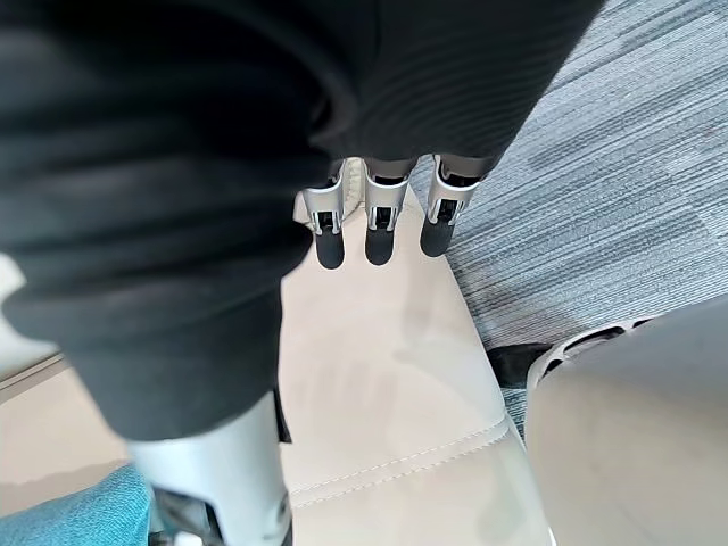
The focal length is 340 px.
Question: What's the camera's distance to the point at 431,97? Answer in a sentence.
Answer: From the lens, the point at 431,97 is about 6.7 cm away.

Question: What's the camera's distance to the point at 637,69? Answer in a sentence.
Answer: From the lens, the point at 637,69 is about 54.5 cm away.

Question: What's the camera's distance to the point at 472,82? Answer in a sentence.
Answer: From the lens, the point at 472,82 is about 6.5 cm away.

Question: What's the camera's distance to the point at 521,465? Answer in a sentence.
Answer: From the lens, the point at 521,465 is about 22.5 cm away.

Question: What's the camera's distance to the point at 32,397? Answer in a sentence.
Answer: From the lens, the point at 32,397 is about 32.7 cm away.

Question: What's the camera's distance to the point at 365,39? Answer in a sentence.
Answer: From the lens, the point at 365,39 is about 5.2 cm away.

